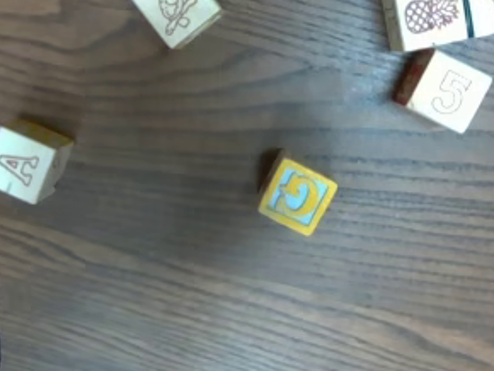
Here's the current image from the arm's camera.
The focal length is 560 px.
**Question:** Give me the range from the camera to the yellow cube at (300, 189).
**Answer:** Around 26.5 cm.

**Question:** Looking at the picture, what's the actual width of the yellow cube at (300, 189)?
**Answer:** 3.0 cm or so.

